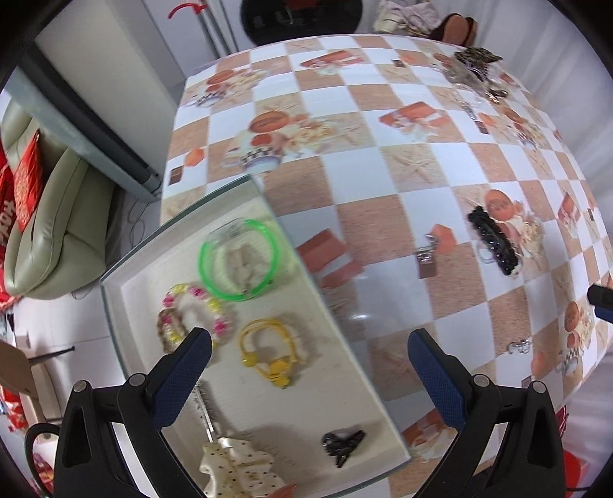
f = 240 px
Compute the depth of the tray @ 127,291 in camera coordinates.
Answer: Roughly 220 millimeters.
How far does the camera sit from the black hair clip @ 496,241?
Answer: Depth: 195 millimeters.
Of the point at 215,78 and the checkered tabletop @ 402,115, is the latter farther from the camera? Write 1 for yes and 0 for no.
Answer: 0
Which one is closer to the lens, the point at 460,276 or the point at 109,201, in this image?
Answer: The point at 460,276 is the nearer one.
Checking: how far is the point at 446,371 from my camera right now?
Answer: Its depth is about 70 millimeters.
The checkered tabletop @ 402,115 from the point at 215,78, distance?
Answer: Close to 321 millimeters.
